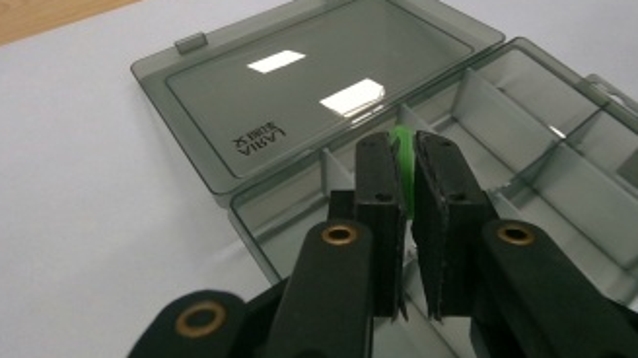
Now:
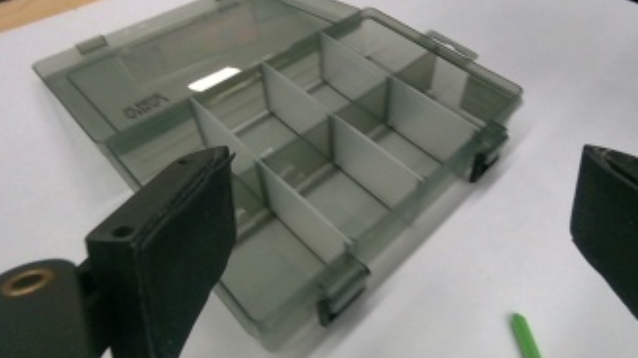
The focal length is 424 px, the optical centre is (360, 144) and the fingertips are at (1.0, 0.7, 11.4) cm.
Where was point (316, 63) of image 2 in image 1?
[451, 98]
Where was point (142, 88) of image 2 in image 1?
[252, 110]
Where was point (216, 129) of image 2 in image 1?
[343, 180]
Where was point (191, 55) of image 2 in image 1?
[303, 68]
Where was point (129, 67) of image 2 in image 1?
[234, 77]
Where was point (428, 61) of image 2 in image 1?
[595, 118]
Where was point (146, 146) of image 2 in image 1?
[264, 195]
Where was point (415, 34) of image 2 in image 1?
[574, 76]
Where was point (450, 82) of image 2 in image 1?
[611, 141]
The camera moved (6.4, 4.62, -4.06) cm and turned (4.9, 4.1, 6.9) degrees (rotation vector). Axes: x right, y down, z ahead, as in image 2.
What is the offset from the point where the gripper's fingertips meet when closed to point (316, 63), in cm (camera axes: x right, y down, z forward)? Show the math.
Match in image 1: (451, 98)
Lens distortion: small
Corrected for the turn = (451, 98) rotated by (-4.9, -4.1, -6.9) degrees = (415, 126)
Disparity in x = 415 - 316 = 99 px
Pixels from centre = 415 - 360 = 55 px
Depth = (focal length × move right - pixels from centre × move ahead) / disparity = (424 × 6.4 - 55 × (-4.06)) / 99 = (2713.6 - (-223.3)) / 99 = 2936.9 / 99 = 29.7 cm
Right of the camera = (x - centre x) × depth / focal length = (316 - 360) × 29.7 / 424 = -3.1 cm
Down from the camera = (y - centre y) × depth / focal length = (63 - 144) × 29.7 / 424 = -5.7 cm
From the fingertips = (right, down, depth) - fingertips = (-3.1, -5.7, 29.7) - (1.0, 0.7, 11.4) = (-4.1, -6.4, 18.3) cm
Between the fingers? no
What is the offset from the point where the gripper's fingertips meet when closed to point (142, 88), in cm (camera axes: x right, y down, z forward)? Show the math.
Match in image 1: (252, 110)
Lens distortion: small
Corrected for the turn = (252, 110) rotated by (-4.9, -4.1, -6.9) degrees = (218, 161)
Disparity in x = 218 - 142 = 76 px
Pixels from centre = 218 - 360 = -142 px
Depth = (focal length × move right - pixels from centre × move ahead) / disparity = (424 × 6.4 - (-142) × (-4.06)) / 76 = (2713.6 - 576.52) / 76 = 2137.08 / 76 = 28.1 cm
Right of the camera = (x - centre x) × depth / focal length = (142 - 360) × 28.1 / 424 = -14.4 cm
Down from the camera = (y - centre y) × depth / focal length = (88 - 144) × 28.1 / 424 = -3.7 cm
From the fingertips = (right, down, depth) - fingertips = (-14.4, -3.7, 28.1) - (1.0, 0.7, 11.4) = (-15.4, -4.4, 16.7) cm
Between the fingers? no
